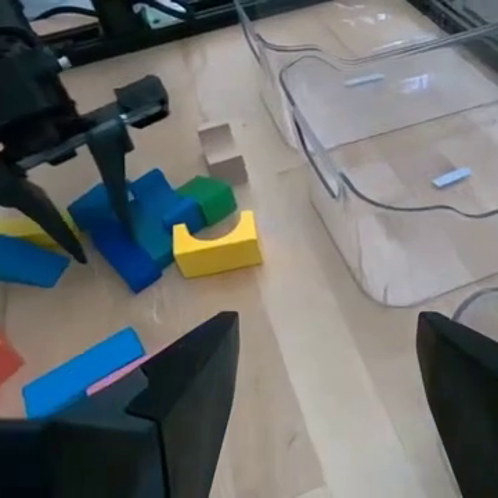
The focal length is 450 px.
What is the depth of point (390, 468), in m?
0.242
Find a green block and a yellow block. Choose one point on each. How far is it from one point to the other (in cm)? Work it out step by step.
Green block: at (210, 192), depth ≈ 35.9 cm
Yellow block: at (230, 253), depth ≈ 32.3 cm
Difference in the image plane ≈ 5.2 cm
Depth difference = 35.9 - 32.3 = 3.6 cm
Total distance = √(difference in the image plane² + depth difference²) = √(5.2² + 3.6²) = 6.3 cm
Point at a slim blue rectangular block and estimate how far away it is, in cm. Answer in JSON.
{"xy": [54, 389], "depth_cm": 28.0}
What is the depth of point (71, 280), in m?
0.351
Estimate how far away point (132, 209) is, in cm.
36.8
